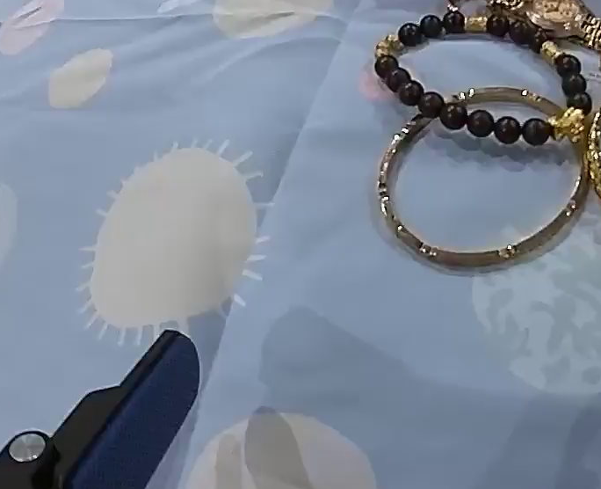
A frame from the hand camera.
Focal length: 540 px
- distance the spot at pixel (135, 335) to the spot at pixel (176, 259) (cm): 2.6
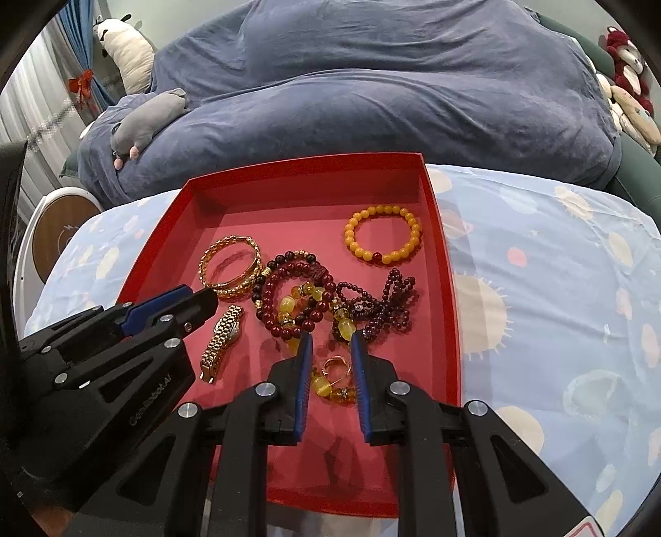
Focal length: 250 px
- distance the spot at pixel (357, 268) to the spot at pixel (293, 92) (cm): 73.9
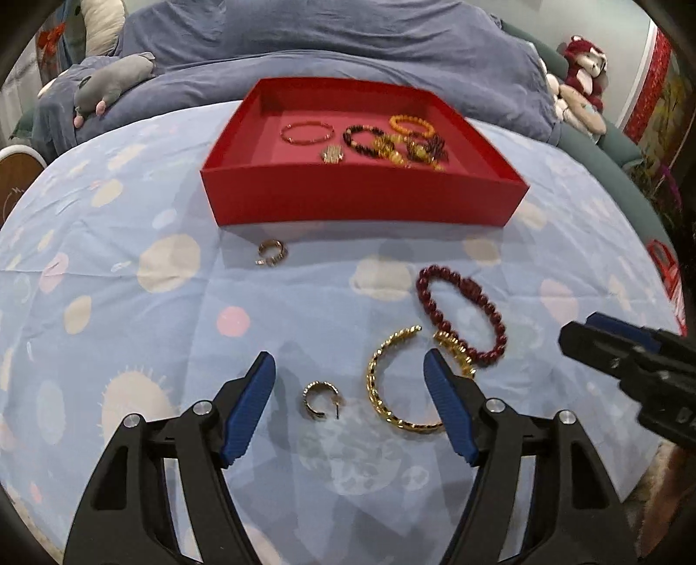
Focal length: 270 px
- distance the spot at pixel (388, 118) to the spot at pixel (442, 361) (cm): 33.4
